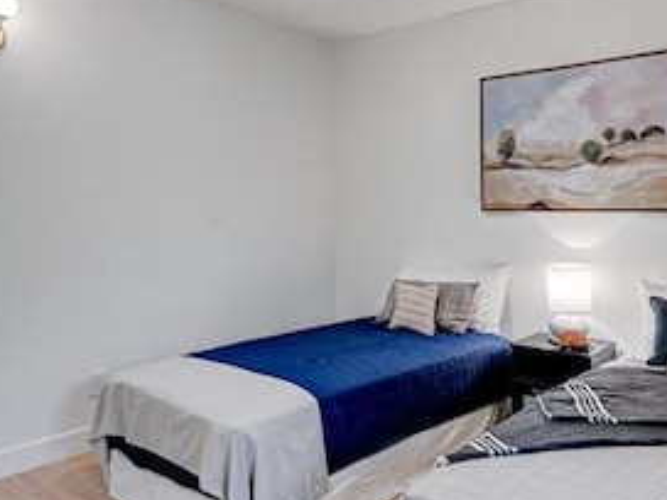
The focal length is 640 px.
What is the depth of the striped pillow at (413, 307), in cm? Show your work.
Edge pixels: (417, 281), (417, 333)
Physical size ≈ 29.1 cm
Size in pixels = 333 - 281 = 52 px
Distance from the camera = focal length × physical size / size in pixels = 640 × 29.1 / 52 = 358.2 cm
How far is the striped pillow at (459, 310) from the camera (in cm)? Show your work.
Edge pixels: (457, 281), (457, 333)
Physical size ≈ 28.7 cm
Size in pixels = 333 - 281 = 52 px
Distance from the camera = focal length × physical size / size in pixels = 640 × 28.7 / 52 = 353.2 cm
